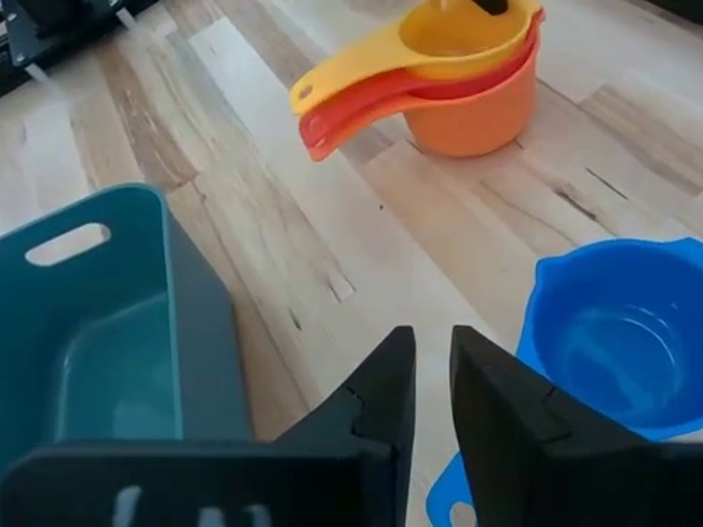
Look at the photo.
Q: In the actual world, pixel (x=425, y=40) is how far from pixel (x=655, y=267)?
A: approximately 177 millimeters
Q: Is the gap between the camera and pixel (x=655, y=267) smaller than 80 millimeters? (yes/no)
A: no
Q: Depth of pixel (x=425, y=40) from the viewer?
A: approximately 272 millimeters
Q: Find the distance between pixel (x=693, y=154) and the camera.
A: approximately 241 millimeters
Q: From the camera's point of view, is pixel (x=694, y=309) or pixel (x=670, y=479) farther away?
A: pixel (x=694, y=309)
